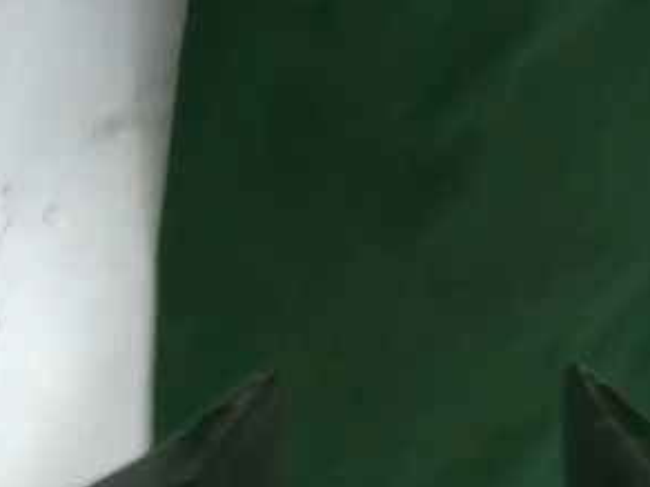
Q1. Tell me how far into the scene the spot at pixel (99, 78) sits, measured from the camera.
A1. 20.5 cm

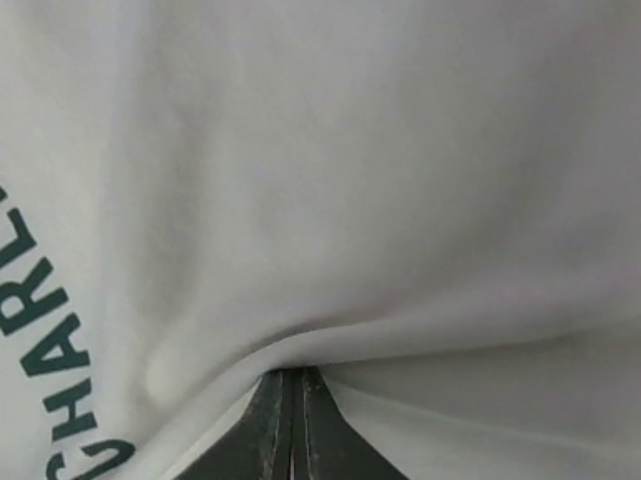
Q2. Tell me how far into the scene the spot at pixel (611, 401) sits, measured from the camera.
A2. 12.9 cm

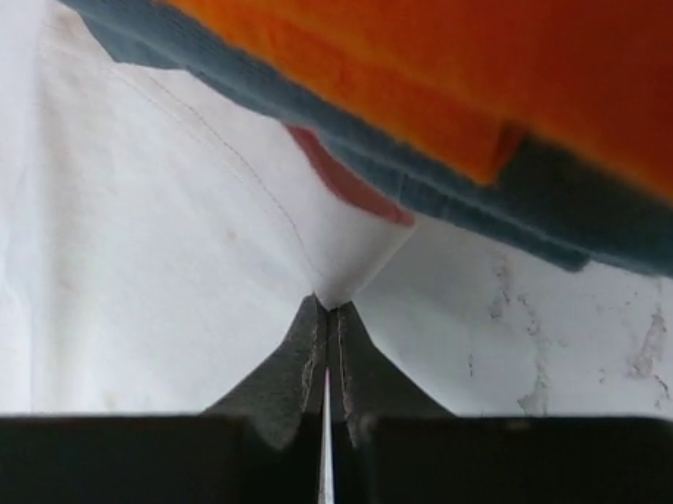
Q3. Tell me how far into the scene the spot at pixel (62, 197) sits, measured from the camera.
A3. 22.7 cm

